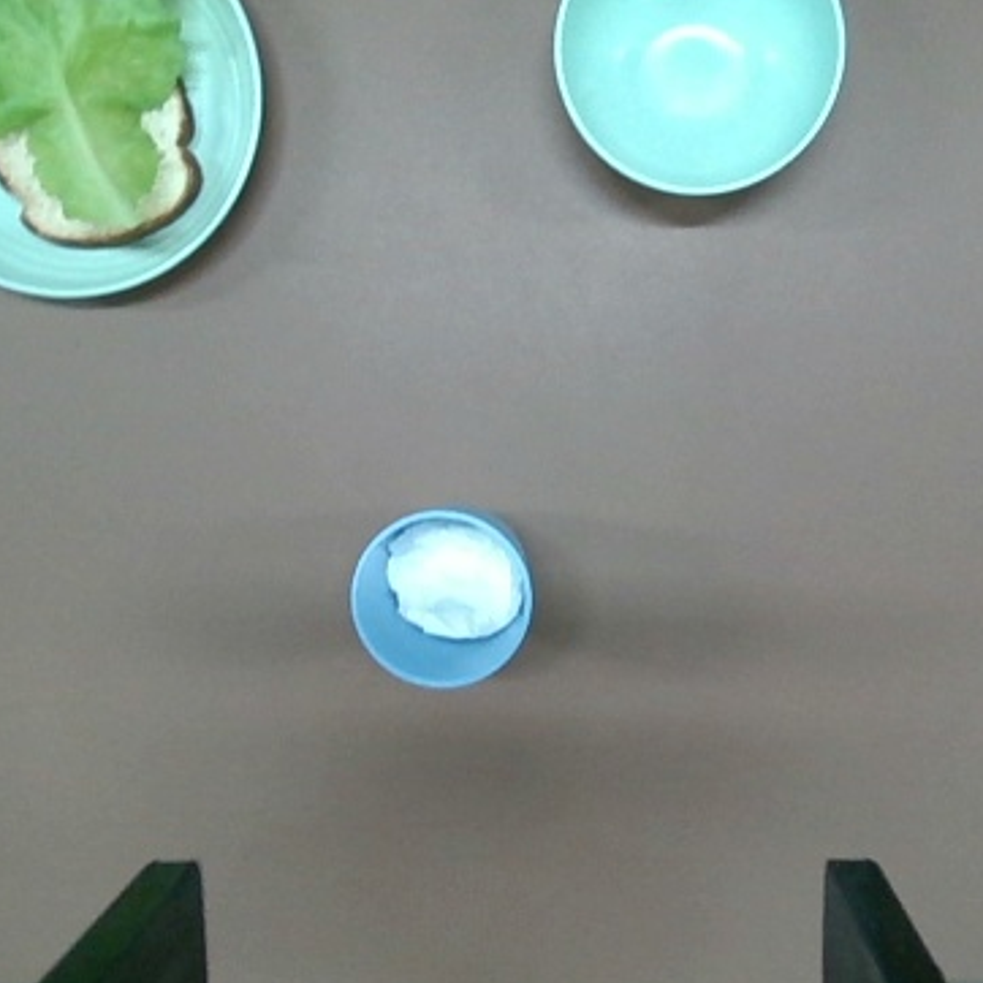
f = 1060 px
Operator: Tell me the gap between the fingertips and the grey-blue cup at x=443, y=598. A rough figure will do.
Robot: Around 403 millimeters to the grey-blue cup at x=443, y=598.
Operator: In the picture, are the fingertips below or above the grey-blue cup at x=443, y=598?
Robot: The fingertips appear below the grey-blue cup at x=443, y=598 in the picture.
